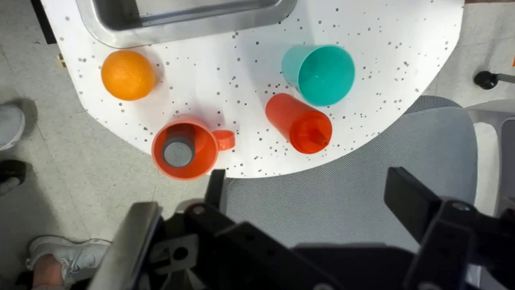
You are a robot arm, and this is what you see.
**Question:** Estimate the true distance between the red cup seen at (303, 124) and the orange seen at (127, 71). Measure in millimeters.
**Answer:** 142 millimeters

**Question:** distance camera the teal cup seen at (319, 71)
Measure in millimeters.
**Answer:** 257 millimeters

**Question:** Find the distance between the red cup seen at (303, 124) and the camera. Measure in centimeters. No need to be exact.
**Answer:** 22 centimeters

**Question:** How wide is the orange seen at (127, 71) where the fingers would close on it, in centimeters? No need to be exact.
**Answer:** 4 centimeters

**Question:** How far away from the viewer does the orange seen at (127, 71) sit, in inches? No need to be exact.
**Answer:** 9 inches

